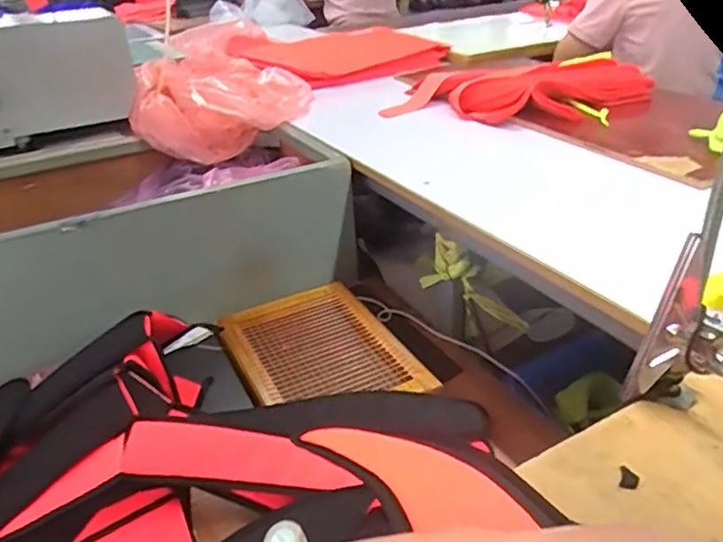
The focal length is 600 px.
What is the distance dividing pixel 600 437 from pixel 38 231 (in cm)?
75.3

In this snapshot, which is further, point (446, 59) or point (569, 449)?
point (446, 59)

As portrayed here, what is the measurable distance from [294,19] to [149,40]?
0.961 m

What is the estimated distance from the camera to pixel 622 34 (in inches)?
60.21

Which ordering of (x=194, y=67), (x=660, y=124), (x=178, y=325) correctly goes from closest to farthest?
(x=178, y=325), (x=660, y=124), (x=194, y=67)

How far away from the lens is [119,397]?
70.5cm

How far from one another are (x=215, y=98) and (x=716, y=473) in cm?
109.7

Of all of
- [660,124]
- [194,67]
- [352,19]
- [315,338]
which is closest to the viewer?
[315,338]

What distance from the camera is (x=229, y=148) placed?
122.3cm

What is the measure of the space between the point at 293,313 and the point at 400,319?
0.596ft

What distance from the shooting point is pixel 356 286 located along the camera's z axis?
1.090 metres

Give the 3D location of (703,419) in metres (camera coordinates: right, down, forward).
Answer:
(0.269, 0.117, 0.472)

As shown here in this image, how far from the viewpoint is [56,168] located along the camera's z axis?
1.137 m

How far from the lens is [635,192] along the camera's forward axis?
1114mm

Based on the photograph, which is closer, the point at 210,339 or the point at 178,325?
the point at 178,325

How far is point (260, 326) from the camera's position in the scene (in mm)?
984

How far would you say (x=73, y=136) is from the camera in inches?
49.54

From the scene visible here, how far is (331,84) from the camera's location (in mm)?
1477

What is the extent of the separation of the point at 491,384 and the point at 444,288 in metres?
0.234

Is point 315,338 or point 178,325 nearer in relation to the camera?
point 178,325

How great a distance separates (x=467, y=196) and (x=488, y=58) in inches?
24.50

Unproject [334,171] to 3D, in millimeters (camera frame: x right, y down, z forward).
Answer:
(-46, -168, 1015)

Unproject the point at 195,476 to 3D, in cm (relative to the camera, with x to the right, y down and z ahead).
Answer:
(-18.0, 22.3, 65.0)
